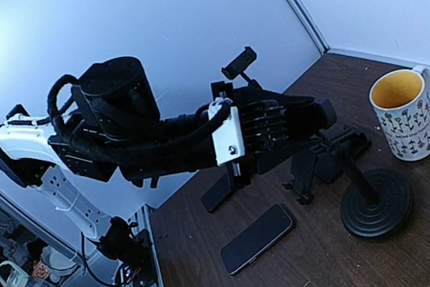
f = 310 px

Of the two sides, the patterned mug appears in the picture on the right.
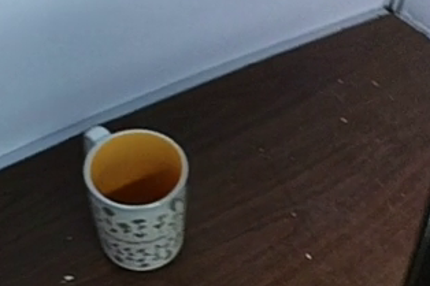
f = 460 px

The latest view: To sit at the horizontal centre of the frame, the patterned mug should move right.
